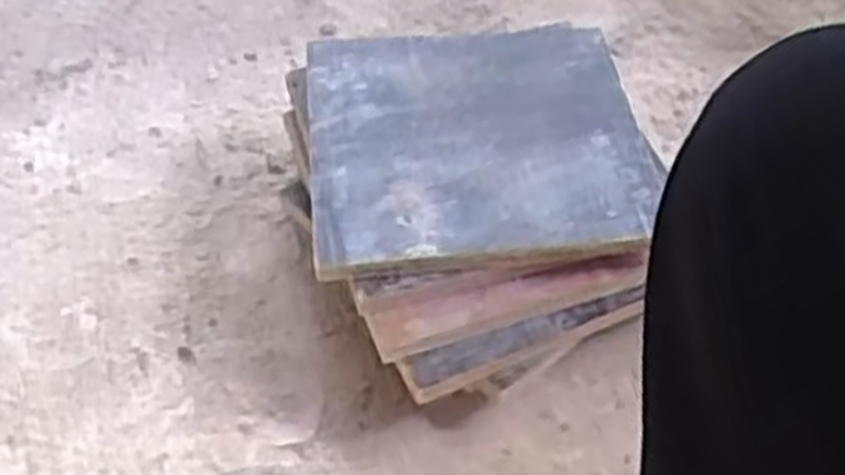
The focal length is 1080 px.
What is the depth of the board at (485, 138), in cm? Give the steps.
Edges: (309, 171), (665, 171)
Actual size ≈ 27.5 cm
Apparent size = 665 − 309 = 356 px
Distance from the camera = focal length × actual size ÷ apparent size = 1080 × 27.5 ÷ 356 = 83.4 cm
